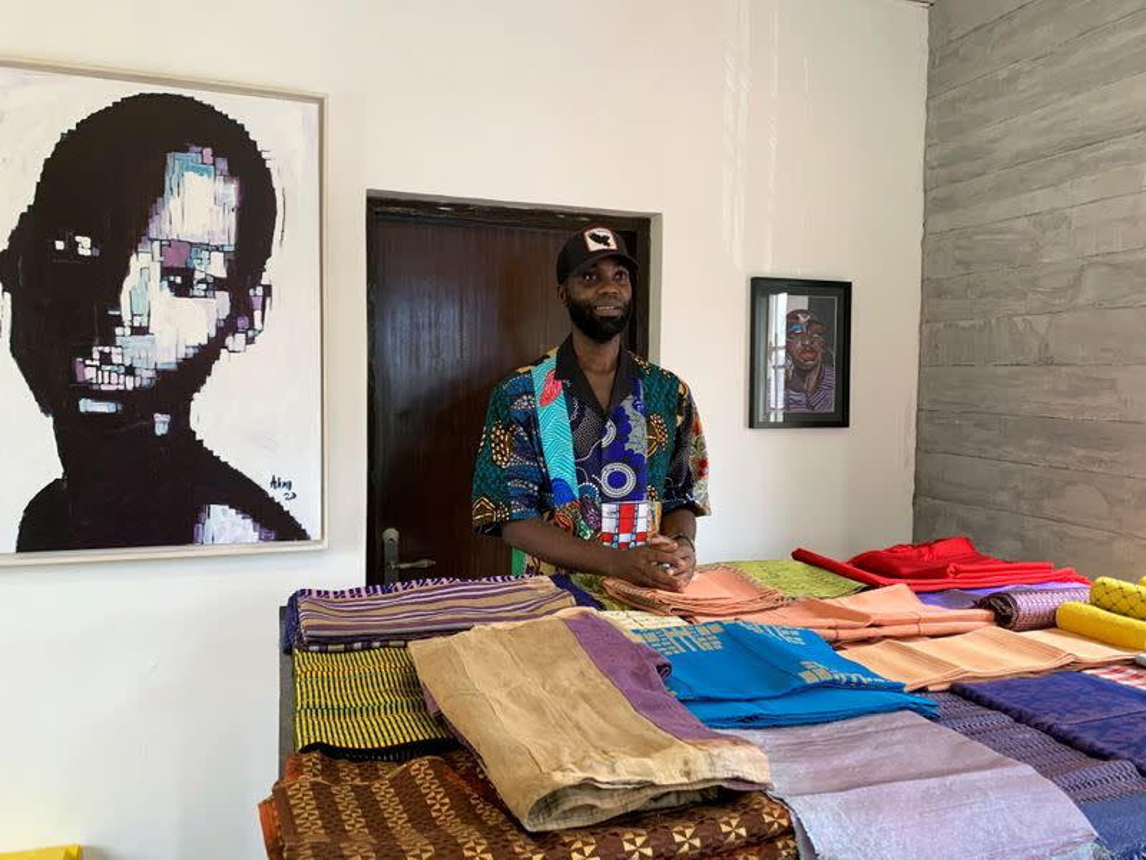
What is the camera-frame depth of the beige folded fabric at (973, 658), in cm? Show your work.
Opposite edges: (842, 649), (1076, 659)
Actual span parallel to the image plane ≈ 35.4 cm
Span in pixels = √((1076 - 842)² + (659 - 649)²) = 234 px
Focal length ≈ 910 px
Depth = focal length · actual span / span in pixels = 910 · 35.4 / 234 = 137.7 cm
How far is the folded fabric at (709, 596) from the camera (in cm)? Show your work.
Opposite edges: (610, 599), (775, 589)
Actual span parallel to the image plane ≈ 29.6 cm
Span in pixels = √((775 - 610)² + (599 - 589)²) = 165 px
Depth = focal length · actual span / span in pixels = 910 · 29.6 / 165 = 163.2 cm
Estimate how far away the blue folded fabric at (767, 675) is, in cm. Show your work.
Opposite edges: (635, 633), (936, 714)
Actual span parallel to the image plane ≈ 38.9 cm
Span in pixels = √((936 - 635)² + (714 - 633)²) = 312 px
Depth = focal length · actual span / span in pixels = 910 · 38.9 / 312 = 113.5 cm
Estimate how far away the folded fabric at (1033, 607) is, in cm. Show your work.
Opposite edges: (976, 604), (1086, 602)
Actual span parallel to the image plane ≈ 19.3 cm
Span in pixels = √((1086 - 976)² + (604 - 602)²) = 110 px
Depth = focal length · actual span / span in pixels = 910 · 19.3 / 110 = 159.7 cm
